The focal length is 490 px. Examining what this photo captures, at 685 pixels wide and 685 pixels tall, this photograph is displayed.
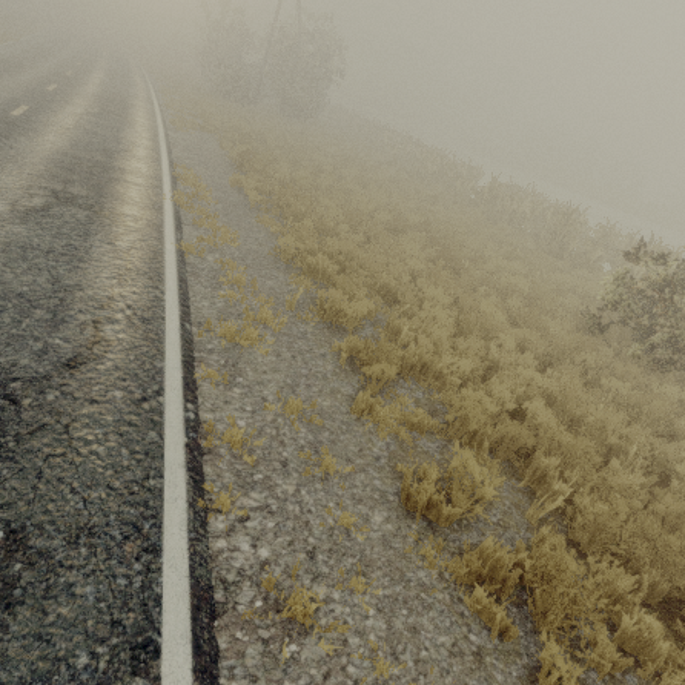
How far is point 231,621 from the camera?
3.44 meters

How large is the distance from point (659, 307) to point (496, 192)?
498 inches

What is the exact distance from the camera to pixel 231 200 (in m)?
12.3

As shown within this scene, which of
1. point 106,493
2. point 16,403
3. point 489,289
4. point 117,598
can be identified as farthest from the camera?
point 489,289

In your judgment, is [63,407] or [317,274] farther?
[317,274]

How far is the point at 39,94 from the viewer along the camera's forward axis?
16145 mm

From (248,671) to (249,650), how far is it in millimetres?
130

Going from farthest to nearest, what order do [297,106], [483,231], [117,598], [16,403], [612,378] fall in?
[297,106] → [483,231] → [612,378] → [16,403] → [117,598]

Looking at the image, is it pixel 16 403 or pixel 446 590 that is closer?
pixel 446 590

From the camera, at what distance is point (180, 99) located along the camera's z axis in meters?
27.5

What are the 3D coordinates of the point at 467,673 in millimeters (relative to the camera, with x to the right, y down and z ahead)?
(885, 2288, 3563)

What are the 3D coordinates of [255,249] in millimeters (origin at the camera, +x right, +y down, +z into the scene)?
(-1695, -1877, 9738)

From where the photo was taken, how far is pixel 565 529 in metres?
5.24

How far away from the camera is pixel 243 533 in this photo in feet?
13.3

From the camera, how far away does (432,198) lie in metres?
19.3

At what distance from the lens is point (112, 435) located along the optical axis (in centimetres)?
437

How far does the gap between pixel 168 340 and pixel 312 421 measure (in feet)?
6.48

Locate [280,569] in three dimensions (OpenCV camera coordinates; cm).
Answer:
(-46, 170, 389)

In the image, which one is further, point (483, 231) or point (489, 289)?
point (483, 231)

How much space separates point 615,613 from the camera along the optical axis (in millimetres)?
4301

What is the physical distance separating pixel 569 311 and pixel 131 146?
40.6 ft

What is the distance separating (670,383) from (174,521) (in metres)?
8.03

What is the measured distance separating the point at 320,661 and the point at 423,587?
3.42ft
